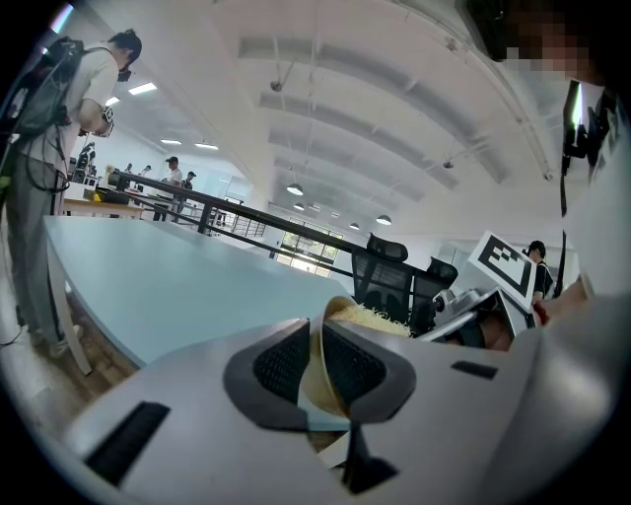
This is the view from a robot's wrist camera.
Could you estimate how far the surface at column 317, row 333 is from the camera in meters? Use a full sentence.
Along the camera's viewing axis, the surface at column 317, row 333 is 0.10 m out.
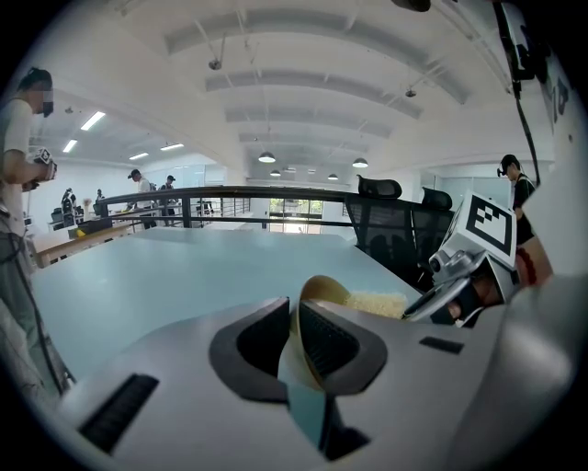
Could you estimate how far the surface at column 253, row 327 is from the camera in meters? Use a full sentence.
Along the camera's viewing axis, the surface at column 253, row 327 is 0.07 m out.
